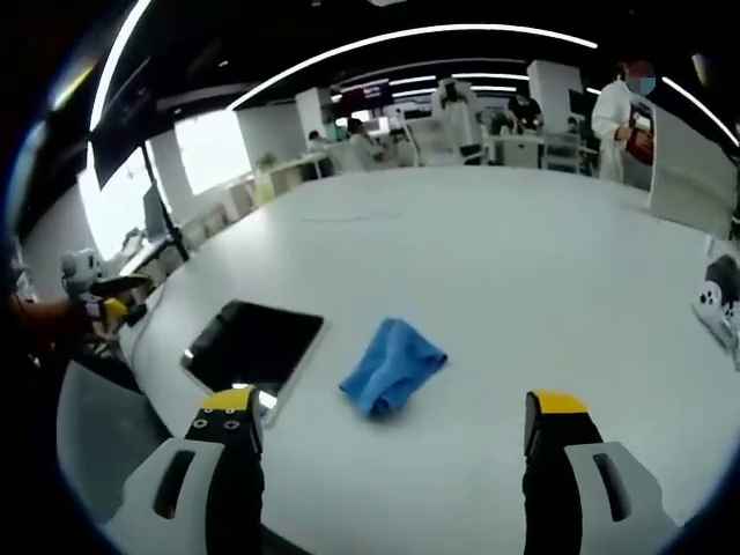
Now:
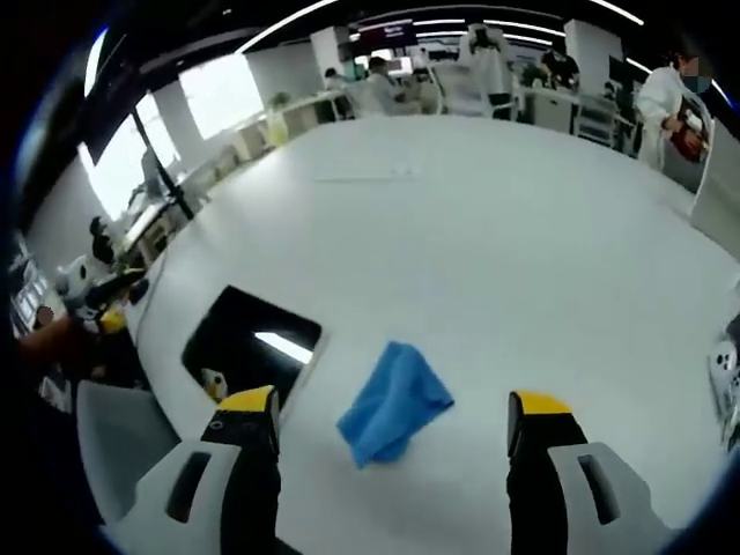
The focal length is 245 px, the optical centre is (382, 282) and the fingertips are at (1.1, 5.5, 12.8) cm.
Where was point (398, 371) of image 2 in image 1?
[393, 338]
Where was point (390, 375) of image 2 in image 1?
[386, 342]
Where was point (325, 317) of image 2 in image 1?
[325, 313]
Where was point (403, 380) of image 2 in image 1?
[398, 344]
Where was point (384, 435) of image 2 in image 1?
[385, 380]
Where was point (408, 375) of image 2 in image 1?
[403, 341]
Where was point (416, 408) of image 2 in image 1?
[413, 366]
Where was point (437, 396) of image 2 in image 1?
[429, 352]
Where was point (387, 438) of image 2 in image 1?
[389, 382]
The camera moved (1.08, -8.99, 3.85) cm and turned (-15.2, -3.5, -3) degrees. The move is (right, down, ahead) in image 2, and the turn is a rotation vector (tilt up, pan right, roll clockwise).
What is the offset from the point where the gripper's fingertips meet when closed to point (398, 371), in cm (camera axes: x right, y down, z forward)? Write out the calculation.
In image 1: (393, 338)
Lens distortion: small
Without the rotation = (393, 338) rotated by (15.2, 3.5, 3) degrees = (406, 273)
Shift in y = 273 - 371 = -98 px
Pixels from centre = 273 - 282 = -9 px
Depth = (focal length * move down - pixels from centre * move ahead) / shift = (245 * (-8.99) - (-9) * 3.85) / (-98) = (-2202.55 - (-34.65)) / (-98) = -2167.9 / (-98) = 22.1 cm
Right of the camera ~ 1.5 cm
Down from the camera ~ 8.4 cm
From the fingertips = (right, down, depth) - fingertips = (1.5, 8.4, 22.1) - (1.1, 5.5, 12.8) = (0.4, 2.9, 9.3) cm
Would the fingertips close on that exact spot? no
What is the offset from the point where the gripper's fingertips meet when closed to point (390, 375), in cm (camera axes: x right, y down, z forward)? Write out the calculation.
In image 1: (386, 342)
Lens distortion: small
Without the rotation = (386, 342) rotated by (15.2, 3.5, 3) degrees = (399, 276)
Shift in y = 276 - 375 = -99 px
Pixels from centre = 276 - 282 = -6 px
Depth = (focal length * move down - pixels from centre * move ahead) / shift = (245 * (-8.99) - (-6) * 3.85) / (-99) = (-2202.55 - (-23.1)) / (-99) = -2179.45 / (-99) = 22.0 cm
Right of the camera ~ 0.7 cm
Down from the camera ~ 8.8 cm
From the fingertips = (right, down, depth) - fingertips = (0.7, 8.8, 22.0) - (1.1, 5.5, 12.8) = (-0.4, 3.3, 9.2) cm
Would the fingertips close on that exact spot? no
